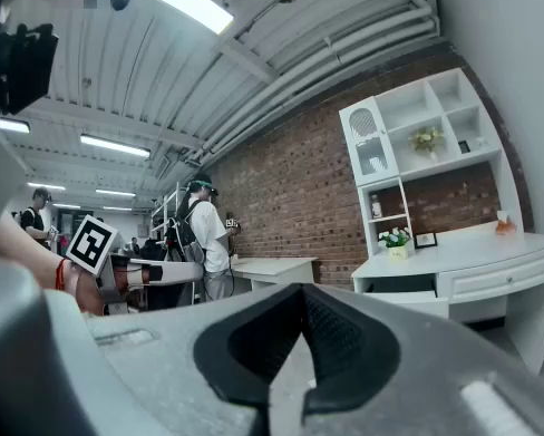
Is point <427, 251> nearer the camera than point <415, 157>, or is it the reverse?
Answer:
Point <427, 251>, by the look of it.
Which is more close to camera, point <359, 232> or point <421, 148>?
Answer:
Point <421, 148> is closer.
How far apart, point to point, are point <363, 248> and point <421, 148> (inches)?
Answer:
Around 36.5 inches.
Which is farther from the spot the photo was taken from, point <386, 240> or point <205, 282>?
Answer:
Point <205, 282> is more distant.
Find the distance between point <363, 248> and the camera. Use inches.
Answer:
The camera is 51.8 inches from point <363, 248>.
